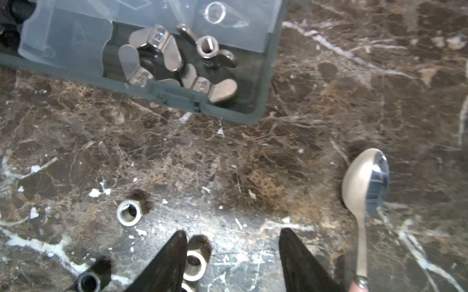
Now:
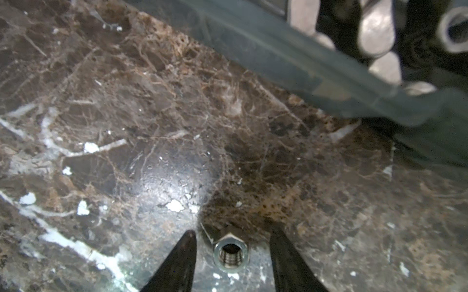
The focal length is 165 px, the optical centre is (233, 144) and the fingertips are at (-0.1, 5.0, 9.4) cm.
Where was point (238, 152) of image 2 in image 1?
[127, 145]
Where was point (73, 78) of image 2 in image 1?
[20, 127]
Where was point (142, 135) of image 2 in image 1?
[67, 151]
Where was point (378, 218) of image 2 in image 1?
[224, 163]
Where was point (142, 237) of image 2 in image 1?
[76, 222]
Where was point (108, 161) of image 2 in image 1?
[47, 174]
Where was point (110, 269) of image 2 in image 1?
[58, 255]
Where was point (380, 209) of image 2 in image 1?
[224, 157]
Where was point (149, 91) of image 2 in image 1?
[67, 122]
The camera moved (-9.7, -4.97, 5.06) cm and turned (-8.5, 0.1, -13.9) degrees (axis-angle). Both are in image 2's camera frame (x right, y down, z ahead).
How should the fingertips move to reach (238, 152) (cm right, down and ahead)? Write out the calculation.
Match in image 1: (127, 145)
Lens distortion: small
With the camera's turn undone = (127, 145) rotated by (8.5, -0.1, 13.9) degrees = (130, 94)
Shift in x = 130 - 238 = -108 px
Pixels from centre = 130 - 233 = -103 px
Depth = (focal length * move right - pixels from centre * move ahead) / shift = (165 * (-9.7) - (-103) * 5.06) / (-108) = (-1600.5 - (-521.18)) / (-108) = -1079.32 / (-108) = 10.0 cm
Right of the camera = (x - centre x) * depth / focal length = (238 - 233) * 10.0 / 165 = 0.3 cm
Down from the camera = (y - centre y) * depth / focal length = (152 - 144) * 10.0 / 165 = 0.5 cm
Offset = (right, down, depth) - fingertips = (0.3, 0.5, 10.0) - (-0.1, 5.0, 9.4) = (0.4, -4.5, 0.6) cm
Would closing now pinch that exact spot? no
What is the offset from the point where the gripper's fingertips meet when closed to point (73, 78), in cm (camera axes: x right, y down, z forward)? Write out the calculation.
Match in image 1: (20, 127)
Lens distortion: small
With the camera's turn undone = (20, 127) rotated by (8.5, -0.1, 13.9) degrees = (22, 48)
Shift in x = 22 - 73 = -51 px
Pixels from centre = 22 - 233 = -211 px
Depth = (focal length * move right - pixels from centre * move ahead) / shift = (165 * (-9.7) - (-211) * 5.06) / (-51) = (-1600.5 - (-1067.66)) / (-51) = -532.84 / (-51) = 10.4 cm
Right of the camera ~ -10.2 cm
Down from the camera ~ -3.9 cm
Offset = (right, down, depth) - fingertips = (-10.2, -3.9, 10.4) - (-0.1, 5.0, 9.4) = (-10.1, -8.9, 1.0) cm
Would closing now pinch that exact spot? no
